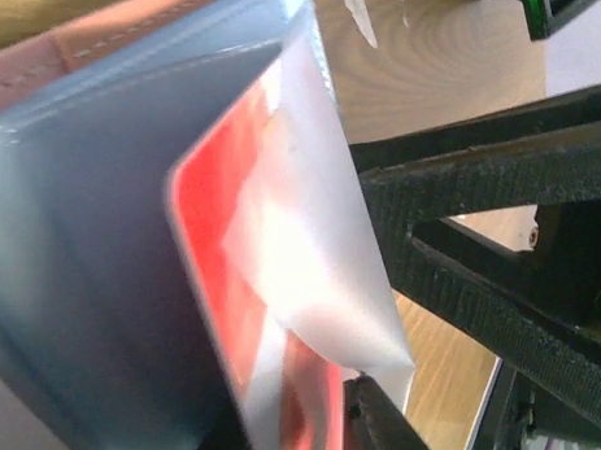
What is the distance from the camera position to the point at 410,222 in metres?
0.094

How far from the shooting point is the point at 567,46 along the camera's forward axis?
508 millimetres

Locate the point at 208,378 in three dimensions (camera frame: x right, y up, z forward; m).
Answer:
(-0.016, -0.026, 0.087)

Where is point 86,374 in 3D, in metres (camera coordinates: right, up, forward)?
(-0.030, -0.021, 0.072)

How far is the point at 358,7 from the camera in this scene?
145 mm

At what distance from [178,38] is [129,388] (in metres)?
0.056

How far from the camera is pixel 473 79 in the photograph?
0.254 meters

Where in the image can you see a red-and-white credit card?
[235, 212]

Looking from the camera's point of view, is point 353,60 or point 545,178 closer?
point 545,178

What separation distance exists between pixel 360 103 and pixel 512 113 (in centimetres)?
4.2

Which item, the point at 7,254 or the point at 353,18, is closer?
the point at 7,254

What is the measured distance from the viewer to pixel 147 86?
0.076 meters

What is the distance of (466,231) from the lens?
13.7 cm

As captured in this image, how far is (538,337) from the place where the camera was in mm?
91

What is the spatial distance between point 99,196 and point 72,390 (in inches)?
1.07

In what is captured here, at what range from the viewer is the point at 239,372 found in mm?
77

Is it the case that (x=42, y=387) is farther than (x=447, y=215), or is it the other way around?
(x=447, y=215)
